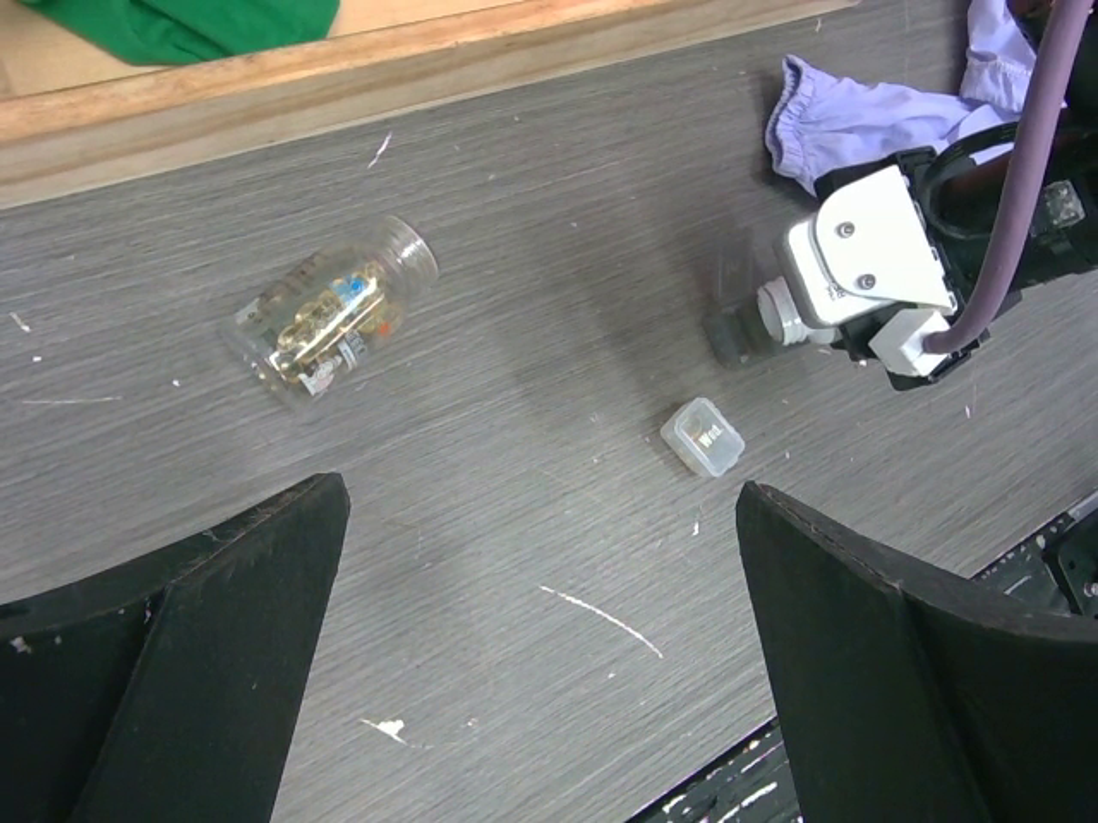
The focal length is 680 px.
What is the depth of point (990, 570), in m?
0.445
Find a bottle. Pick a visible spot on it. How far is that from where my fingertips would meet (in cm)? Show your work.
Where the fingertips would meet: at (539, 491), depth ~ 14.9 cm
Bottle: at (321, 318), depth ~ 28.6 cm
Ahead = object depth - fingertip depth = 28.6 - 14.9 = 13.7 cm
Right of the fingertips ~ -9.5 cm
Down from the fingertips ~ -5.8 cm
Total distance = sqrt(ahead**2 + right**2 + down**2) = sqrt(13.7**2 + (-9.5)**2 + (-5.8)**2) = 17.7 cm
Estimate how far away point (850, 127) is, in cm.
44.5
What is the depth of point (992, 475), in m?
0.460
